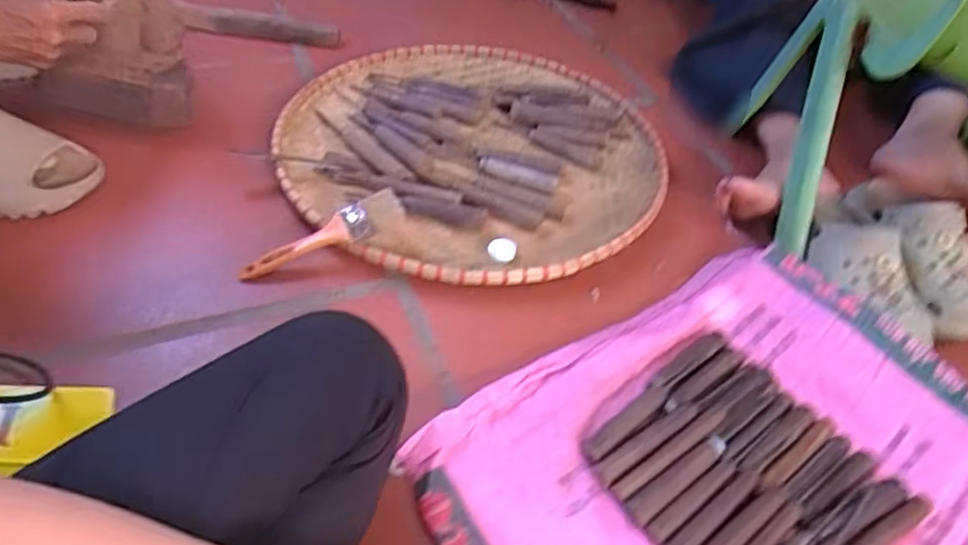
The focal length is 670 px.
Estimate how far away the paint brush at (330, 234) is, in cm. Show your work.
Edges: (238, 277), (399, 199)
Real span across the line of sight ≈ 19.2 cm
Span in the image = √((399 - 238)² + (277 - 199)²) = 179 px
Depth = focal length × real span / span in the image = 670 × 19.2 / 179 = 71.9 cm
